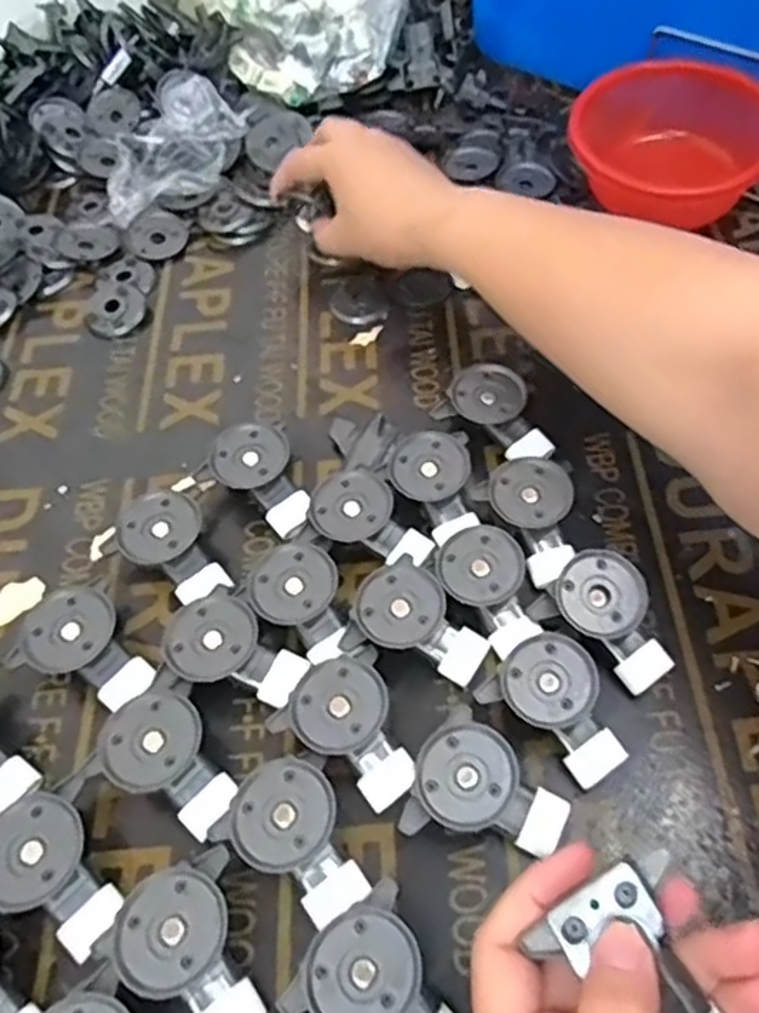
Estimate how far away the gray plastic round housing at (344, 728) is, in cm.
36.8
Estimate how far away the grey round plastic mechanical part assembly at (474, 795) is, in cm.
35.0
